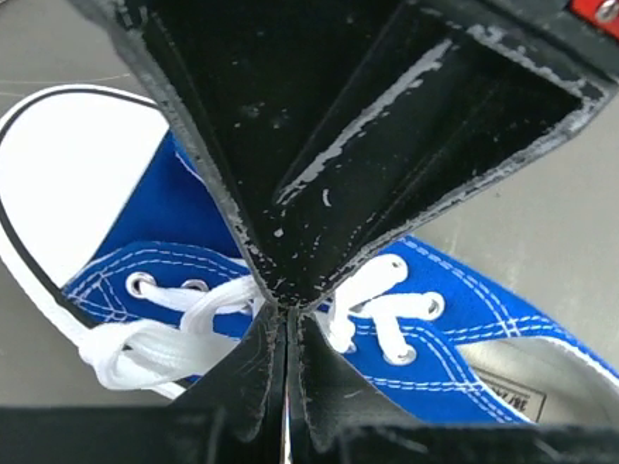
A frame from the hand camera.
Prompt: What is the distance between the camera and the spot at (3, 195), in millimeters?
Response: 171 mm.

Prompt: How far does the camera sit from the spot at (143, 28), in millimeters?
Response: 68 mm.

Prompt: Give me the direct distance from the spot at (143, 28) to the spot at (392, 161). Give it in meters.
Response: 0.048 m.

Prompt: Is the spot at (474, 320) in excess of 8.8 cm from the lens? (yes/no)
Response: Yes.

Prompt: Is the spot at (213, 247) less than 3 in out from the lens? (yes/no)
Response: No.

